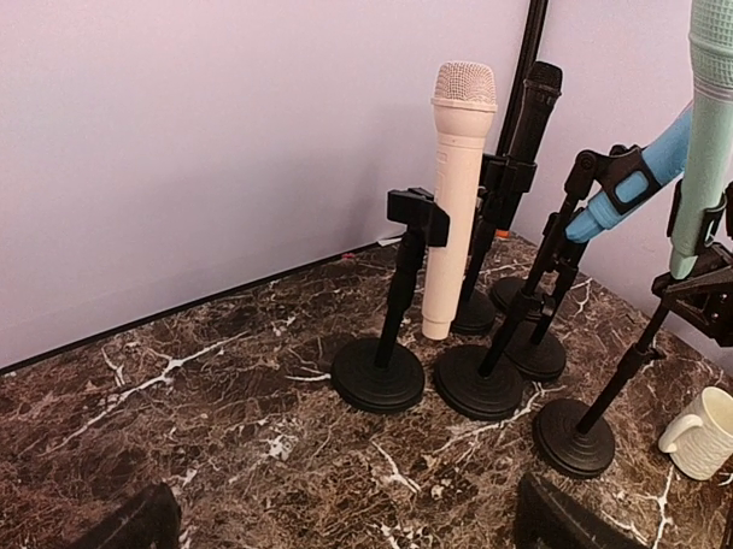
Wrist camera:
- wrist-cam vertical offset from the tool axis to the blue mic near (664, 157): up by 8 centimetres
- the blue mic near (664, 157) forward separation from the fingertips along the tool axis: 19 centimetres
- the blue mic near (664, 157) lateral side relative to the gripper: right
